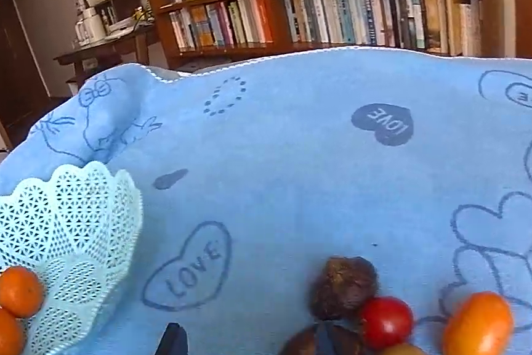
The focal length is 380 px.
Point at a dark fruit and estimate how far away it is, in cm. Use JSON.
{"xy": [348, 280], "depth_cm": 19.4}
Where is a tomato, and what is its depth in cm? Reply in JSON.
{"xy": [478, 330], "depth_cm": 14.9}
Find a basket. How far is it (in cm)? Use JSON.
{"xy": [71, 227], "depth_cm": 31.2}
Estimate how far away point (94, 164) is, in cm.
29.6
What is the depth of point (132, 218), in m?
0.262
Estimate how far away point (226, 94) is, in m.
0.461
